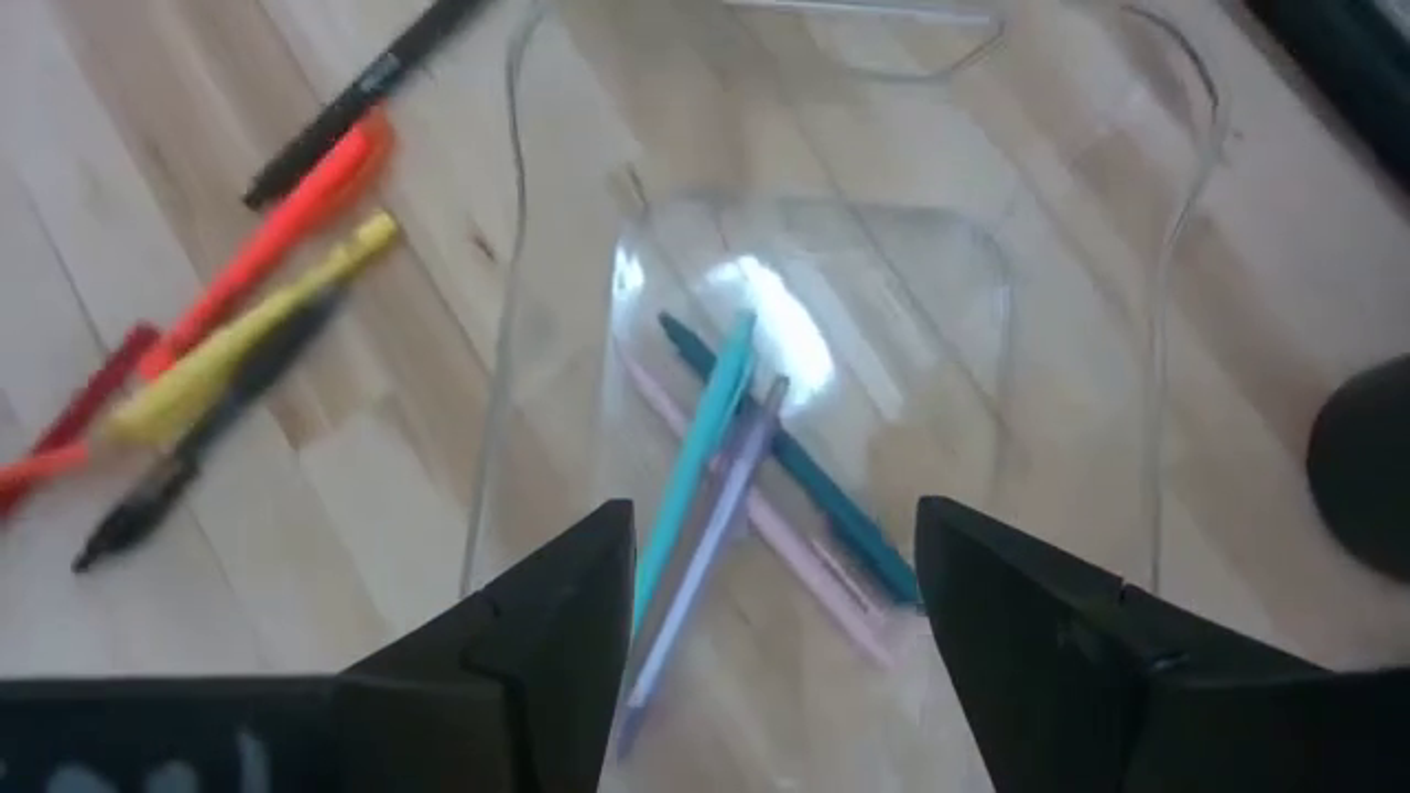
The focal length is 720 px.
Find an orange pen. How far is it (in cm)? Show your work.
Pixel: (335, 183)
Endpoints: (148, 381), (389, 126)
Apparent size = √((389 − 148)² + (381 − 126)²) = 351 px
True size ≈ 13.4 cm
Depth = focal length × true size / apparent size = 720 × 13.4 / 351 = 27.5 cm
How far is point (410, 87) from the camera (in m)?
0.29
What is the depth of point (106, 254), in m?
0.28
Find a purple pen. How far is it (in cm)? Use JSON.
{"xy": [756, 430], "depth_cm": 25.1}
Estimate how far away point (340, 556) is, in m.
0.26
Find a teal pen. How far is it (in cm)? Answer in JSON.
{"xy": [728, 384], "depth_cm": 24.1}
